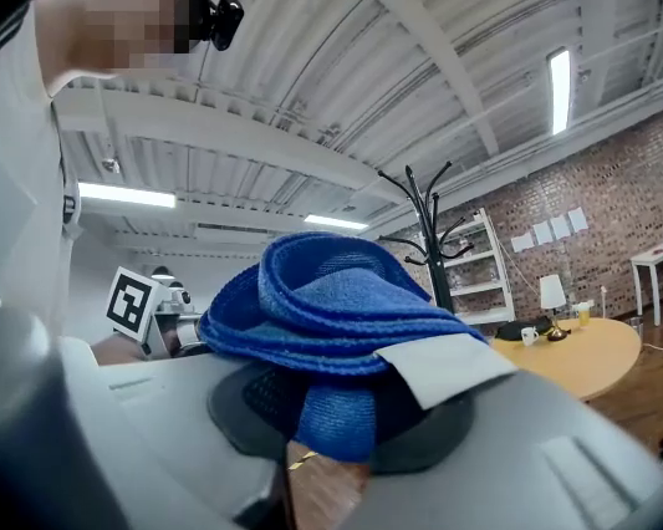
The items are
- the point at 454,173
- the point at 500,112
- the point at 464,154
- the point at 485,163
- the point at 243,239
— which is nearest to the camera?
the point at 500,112

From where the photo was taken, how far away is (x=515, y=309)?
1.808 meters

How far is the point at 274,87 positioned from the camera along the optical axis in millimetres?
1072

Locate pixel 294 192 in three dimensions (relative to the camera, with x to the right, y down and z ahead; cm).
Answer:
(-57.2, -107.6, 266.8)

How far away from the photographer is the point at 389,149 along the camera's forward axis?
1944mm

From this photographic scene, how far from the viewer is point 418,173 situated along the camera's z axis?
2.471m

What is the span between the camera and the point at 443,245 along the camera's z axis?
8.677ft

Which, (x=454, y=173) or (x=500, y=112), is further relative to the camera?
(x=454, y=173)

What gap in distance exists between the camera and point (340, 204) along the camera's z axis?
3.283m

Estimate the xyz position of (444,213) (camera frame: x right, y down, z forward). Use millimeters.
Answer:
(1801, -796, 2612)

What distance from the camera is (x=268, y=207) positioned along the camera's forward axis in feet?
9.887

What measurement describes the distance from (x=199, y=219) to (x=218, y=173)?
0.956 meters

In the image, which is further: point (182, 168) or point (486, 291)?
point (486, 291)

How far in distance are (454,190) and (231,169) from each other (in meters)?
3.103

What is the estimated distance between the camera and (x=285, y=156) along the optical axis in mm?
1518

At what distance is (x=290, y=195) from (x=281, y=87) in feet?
5.641

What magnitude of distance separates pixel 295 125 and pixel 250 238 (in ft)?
8.091

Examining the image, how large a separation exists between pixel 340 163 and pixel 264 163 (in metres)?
0.887

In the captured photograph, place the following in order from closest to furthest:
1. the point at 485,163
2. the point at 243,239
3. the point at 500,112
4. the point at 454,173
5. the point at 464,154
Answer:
the point at 500,112 < the point at 485,163 < the point at 464,154 < the point at 454,173 < the point at 243,239

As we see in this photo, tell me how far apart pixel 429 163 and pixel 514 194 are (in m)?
1.275

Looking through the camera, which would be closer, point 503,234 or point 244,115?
point 244,115

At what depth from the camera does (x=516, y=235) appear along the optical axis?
5.830 ft

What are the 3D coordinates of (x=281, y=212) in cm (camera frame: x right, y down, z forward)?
(-90.5, -93.4, 325.9)
